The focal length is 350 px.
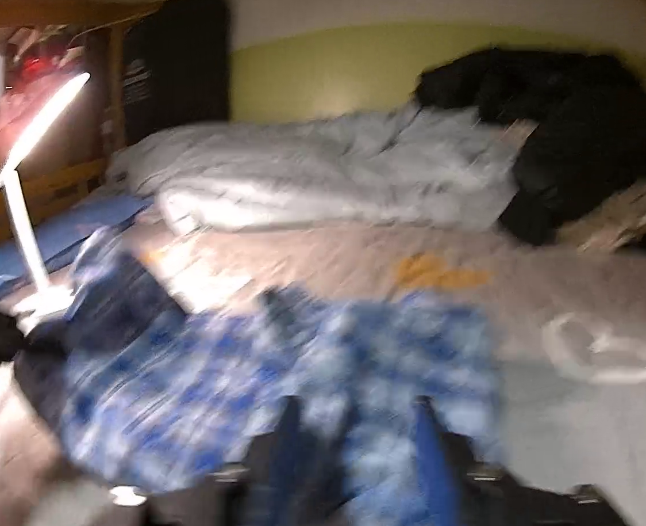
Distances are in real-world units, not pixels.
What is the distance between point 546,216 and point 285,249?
46.3 cm

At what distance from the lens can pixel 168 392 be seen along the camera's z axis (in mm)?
233

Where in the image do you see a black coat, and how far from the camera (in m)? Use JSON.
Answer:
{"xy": [568, 122], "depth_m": 0.507}

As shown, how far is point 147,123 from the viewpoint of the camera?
1.180 meters

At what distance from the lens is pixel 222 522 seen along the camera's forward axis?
5.6 centimetres

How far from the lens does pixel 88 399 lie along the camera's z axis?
0.214 meters

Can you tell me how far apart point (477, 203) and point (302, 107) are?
2.233 feet

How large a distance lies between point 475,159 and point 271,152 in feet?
1.727

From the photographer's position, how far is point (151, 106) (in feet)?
3.772

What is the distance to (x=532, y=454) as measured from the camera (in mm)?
170

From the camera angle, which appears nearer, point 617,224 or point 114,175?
point 617,224

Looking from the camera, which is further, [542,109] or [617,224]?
[542,109]

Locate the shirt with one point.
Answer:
(269, 387)

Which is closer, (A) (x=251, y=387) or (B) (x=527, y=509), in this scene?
(B) (x=527, y=509)

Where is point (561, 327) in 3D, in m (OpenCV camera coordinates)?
(0.245, 0.059, 0.300)

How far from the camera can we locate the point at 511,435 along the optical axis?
0.620 ft

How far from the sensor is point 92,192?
1124 millimetres

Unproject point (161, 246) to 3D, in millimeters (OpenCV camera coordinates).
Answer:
(-364, -46, 741)

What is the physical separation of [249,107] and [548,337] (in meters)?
1.136

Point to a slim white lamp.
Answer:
[23,223]
